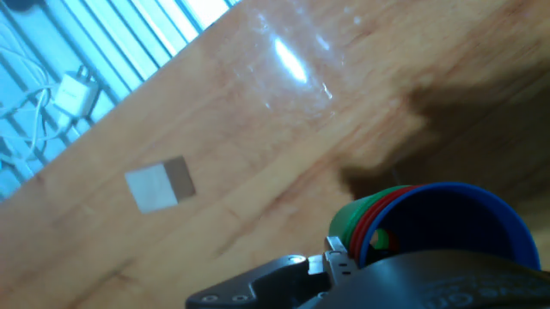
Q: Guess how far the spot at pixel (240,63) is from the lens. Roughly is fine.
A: Approximately 17 inches
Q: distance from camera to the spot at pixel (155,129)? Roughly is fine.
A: Approximately 19 inches
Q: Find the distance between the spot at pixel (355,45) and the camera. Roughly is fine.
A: Approximately 16 inches
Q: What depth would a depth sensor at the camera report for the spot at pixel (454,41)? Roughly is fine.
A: Approximately 16 inches
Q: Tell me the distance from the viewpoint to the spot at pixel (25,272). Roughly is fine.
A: Approximately 21 inches
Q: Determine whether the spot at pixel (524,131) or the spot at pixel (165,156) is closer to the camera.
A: The spot at pixel (524,131)
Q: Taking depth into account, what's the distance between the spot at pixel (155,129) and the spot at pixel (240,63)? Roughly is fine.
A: Approximately 5 inches
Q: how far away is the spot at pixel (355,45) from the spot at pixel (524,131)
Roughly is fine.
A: Approximately 8 inches
